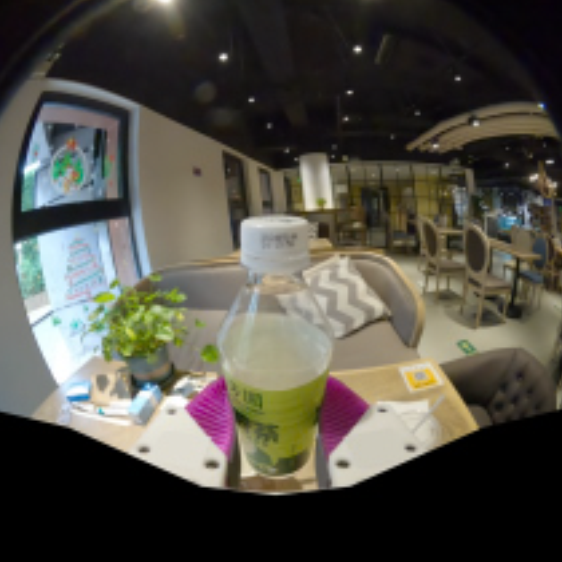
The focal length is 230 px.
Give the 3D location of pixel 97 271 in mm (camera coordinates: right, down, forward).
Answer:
(-1352, -72, 1327)

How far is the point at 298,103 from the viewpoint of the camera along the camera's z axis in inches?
116.01

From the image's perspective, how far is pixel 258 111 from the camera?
3091 millimetres

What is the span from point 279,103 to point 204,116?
47.59 inches

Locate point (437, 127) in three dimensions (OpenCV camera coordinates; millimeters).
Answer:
(3078, -3009, 2935)

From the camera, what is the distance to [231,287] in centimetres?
154.7

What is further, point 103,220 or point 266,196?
point 266,196

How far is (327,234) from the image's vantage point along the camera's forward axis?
430.3 centimetres

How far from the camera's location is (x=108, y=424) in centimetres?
35.8

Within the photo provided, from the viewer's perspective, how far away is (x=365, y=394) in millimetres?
457

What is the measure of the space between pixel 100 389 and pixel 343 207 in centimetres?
633.7

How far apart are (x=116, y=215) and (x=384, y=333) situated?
2.027 m

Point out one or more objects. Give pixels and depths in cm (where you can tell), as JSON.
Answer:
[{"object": "clear plastic bottle", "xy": [274, 351]}, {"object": "potted green plant", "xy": [137, 325], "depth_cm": 45.9}, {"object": "light wooden table", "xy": [405, 386], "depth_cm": 45.0}, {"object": "patterned cushion", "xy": [351, 298], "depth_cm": 116.2}]

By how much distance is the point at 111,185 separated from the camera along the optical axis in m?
1.365

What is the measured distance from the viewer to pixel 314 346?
88 millimetres

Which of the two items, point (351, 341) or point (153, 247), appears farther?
point (153, 247)

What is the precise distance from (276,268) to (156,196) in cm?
224.7
